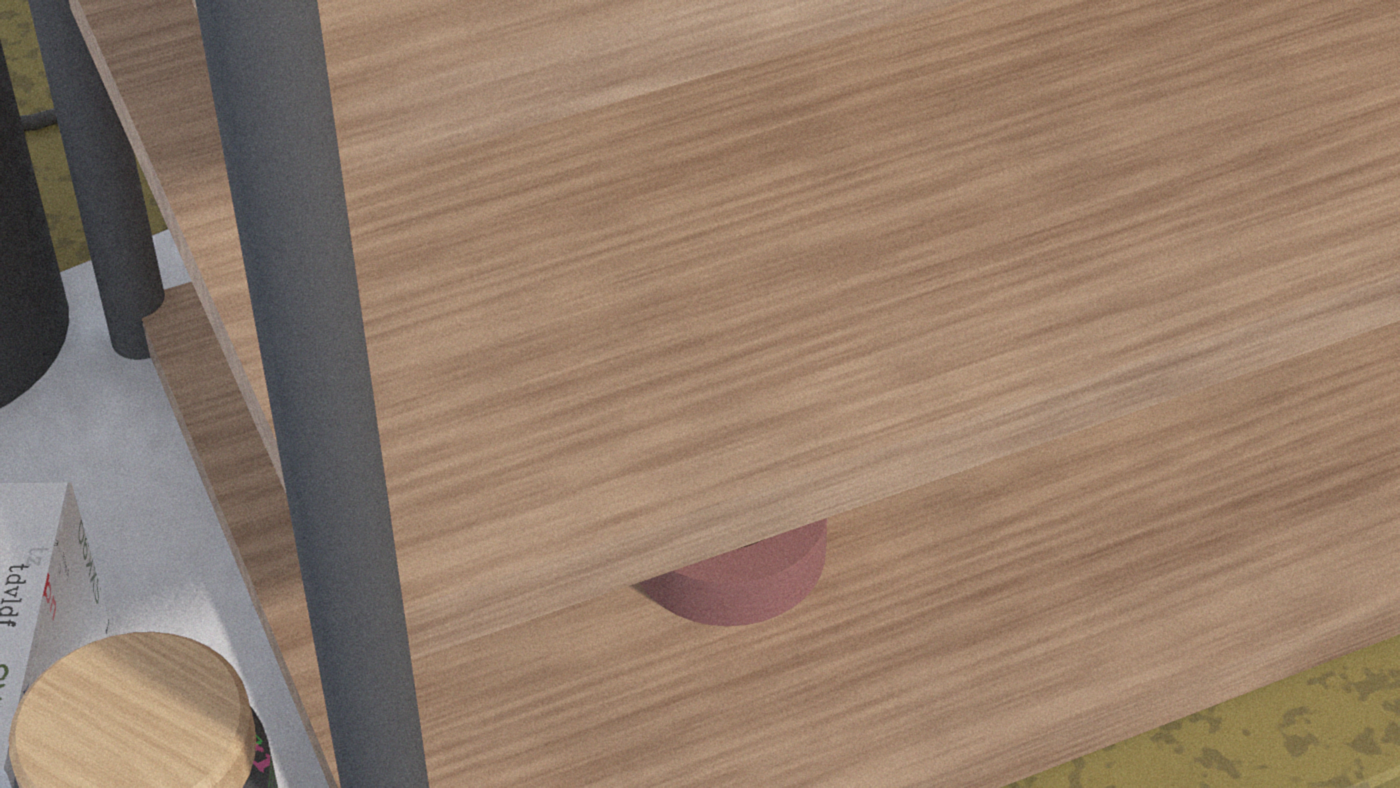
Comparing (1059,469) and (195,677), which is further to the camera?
(1059,469)

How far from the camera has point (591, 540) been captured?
564 millimetres

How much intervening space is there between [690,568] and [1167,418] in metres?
0.163

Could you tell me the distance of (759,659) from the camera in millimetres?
717

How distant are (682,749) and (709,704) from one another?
1.7cm

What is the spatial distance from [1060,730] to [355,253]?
0.233 metres

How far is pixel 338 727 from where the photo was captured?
0.562m

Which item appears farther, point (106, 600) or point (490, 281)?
point (106, 600)

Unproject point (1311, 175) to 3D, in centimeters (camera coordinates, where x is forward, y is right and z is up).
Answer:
(64.6, 15.3, 5.5)

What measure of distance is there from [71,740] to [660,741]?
169mm

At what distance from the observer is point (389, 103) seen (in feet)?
1.495

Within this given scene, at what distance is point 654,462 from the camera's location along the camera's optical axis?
0.580 metres

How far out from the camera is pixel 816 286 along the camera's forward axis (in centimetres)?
61.9

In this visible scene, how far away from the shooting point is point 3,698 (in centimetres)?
65.5

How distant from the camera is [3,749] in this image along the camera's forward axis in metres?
0.644

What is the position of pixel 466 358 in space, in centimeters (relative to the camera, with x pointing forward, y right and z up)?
(60.3, -5.5, 0.8)

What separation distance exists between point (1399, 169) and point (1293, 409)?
14.8cm

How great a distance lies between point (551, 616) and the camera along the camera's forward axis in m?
0.728

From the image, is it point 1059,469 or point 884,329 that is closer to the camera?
point 884,329

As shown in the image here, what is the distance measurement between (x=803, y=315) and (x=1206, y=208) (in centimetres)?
10.7

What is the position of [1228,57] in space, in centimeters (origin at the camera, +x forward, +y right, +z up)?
(67.8, 13.9, 8.9)
